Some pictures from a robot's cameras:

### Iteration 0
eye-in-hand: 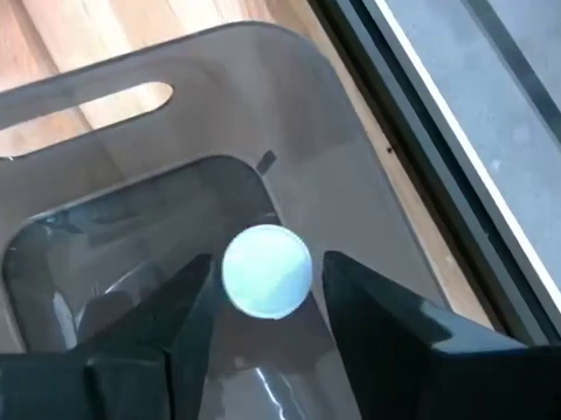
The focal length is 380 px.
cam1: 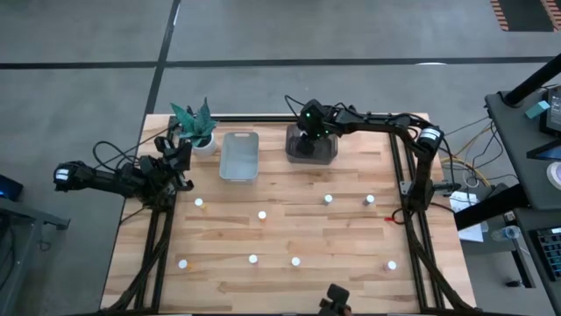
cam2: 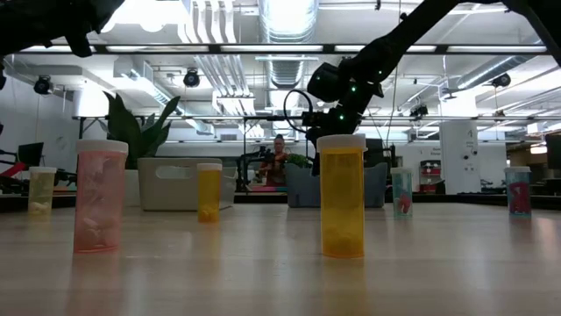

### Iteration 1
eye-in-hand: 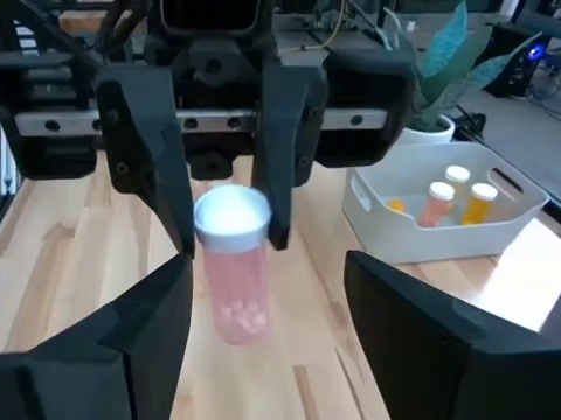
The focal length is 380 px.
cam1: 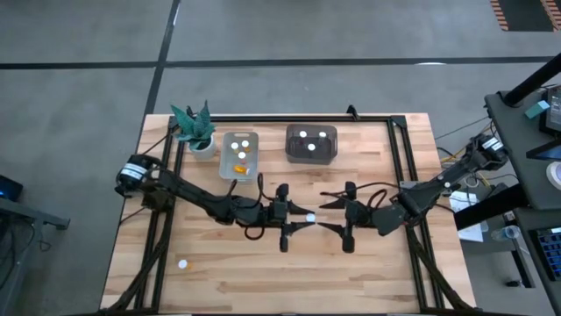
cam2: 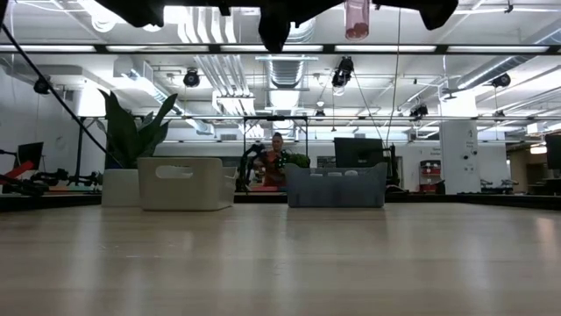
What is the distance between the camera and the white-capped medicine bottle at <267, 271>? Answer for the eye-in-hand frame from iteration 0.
Roughly 106 mm.
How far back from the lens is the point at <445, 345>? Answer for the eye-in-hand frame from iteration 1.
Its depth is about 67 mm.
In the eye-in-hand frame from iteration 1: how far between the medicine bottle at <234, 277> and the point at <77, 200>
It's about 451 mm.
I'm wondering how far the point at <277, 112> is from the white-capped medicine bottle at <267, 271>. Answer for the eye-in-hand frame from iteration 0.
approx 59 mm
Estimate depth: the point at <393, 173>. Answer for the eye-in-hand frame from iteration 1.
That's 525 mm.
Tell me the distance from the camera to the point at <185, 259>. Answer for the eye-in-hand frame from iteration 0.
166 mm or so.
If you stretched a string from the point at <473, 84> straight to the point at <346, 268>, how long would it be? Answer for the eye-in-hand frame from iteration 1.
Close to 512 mm.
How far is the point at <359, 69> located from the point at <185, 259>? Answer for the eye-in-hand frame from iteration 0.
It comes to 129 mm.
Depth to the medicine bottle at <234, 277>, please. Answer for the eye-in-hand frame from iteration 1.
Close to 118 mm.
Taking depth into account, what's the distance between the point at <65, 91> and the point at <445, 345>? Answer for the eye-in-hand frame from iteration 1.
Straight line: 167 mm.
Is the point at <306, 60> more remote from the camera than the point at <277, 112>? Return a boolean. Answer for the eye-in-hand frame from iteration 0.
false
